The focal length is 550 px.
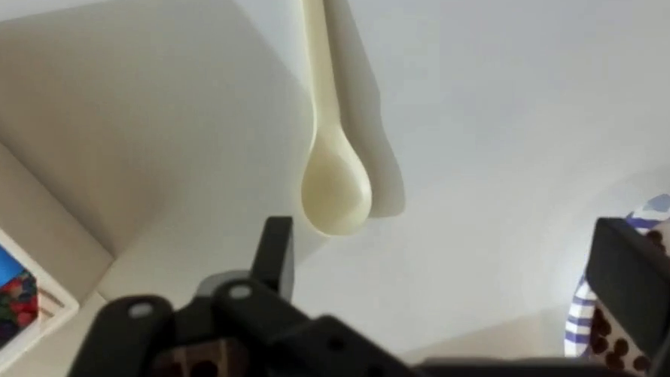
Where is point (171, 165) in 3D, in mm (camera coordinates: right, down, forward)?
(-79, -11, 268)

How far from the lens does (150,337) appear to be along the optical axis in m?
0.099

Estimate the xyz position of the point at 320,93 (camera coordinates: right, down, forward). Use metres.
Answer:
(-0.007, -0.046, 0.267)

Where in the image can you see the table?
[490,53]

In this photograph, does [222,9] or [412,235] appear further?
[412,235]

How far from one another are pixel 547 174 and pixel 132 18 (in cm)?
22.7

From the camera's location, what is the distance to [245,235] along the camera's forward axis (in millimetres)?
278

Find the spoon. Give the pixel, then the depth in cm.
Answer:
[336, 186], 27.9 cm

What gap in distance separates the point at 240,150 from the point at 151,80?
53mm

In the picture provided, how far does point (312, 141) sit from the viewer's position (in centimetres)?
27.7

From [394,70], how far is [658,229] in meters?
0.177

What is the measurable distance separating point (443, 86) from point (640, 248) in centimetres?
16.6

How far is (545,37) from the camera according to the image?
29.1cm

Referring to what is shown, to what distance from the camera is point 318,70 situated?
0.266 metres

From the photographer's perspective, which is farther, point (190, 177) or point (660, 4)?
point (660, 4)

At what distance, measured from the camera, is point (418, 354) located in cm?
30.6

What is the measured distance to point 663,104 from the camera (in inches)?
12.16

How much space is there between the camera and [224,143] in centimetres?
27.0
